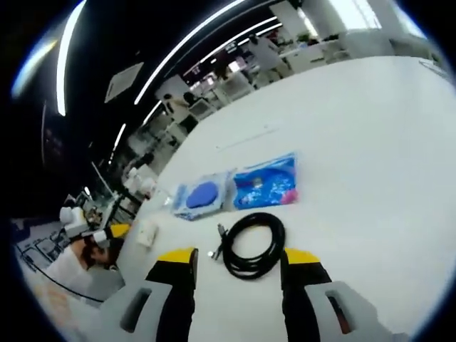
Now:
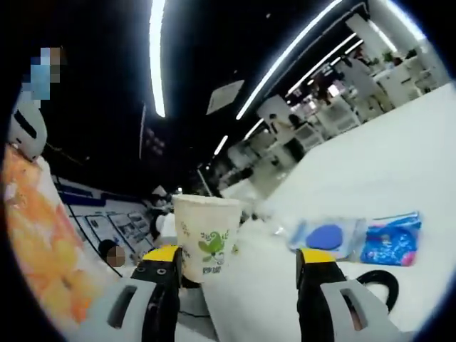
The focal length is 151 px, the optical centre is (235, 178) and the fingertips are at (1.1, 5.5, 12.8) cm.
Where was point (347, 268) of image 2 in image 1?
[225, 218]
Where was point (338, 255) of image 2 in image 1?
[214, 207]
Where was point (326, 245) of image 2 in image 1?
[204, 201]
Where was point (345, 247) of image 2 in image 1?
[219, 199]
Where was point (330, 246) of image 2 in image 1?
[207, 201]
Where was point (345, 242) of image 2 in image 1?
[219, 195]
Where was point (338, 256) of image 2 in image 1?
[214, 208]
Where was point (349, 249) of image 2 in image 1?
[222, 200]
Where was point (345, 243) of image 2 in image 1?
[219, 196]
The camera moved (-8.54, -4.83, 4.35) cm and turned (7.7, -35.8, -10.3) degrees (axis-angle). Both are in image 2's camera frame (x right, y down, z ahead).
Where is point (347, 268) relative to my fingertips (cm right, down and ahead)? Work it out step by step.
In image 1: (225, 218)
Lens distortion: too large to triangulate
Estimated depth ≈ 18.9 cm
Right of the camera ≈ 21.4 cm
Down from the camera ≈ 17.4 cm
Offset = (right, down, depth) - fingertips = (21.4, 17.4, 18.9) - (1.1, 5.5, 12.8) = (20.3, 11.9, 6.1) cm
Would closing now pinch that exact spot? no
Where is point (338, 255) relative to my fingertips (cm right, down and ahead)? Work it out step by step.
In image 1: (214, 207)
Lens distortion: too large to triangulate
Estimated depth ≈ 22.8 cm
Right of the camera ≈ 21.2 cm
Down from the camera ≈ 16.0 cm
Offset = (right, down, depth) - fingertips = (21.2, 16.0, 22.8) - (1.1, 5.5, 12.8) = (20.1, 10.5, 10.0) cm
Would closing now pinch that exact spot? no
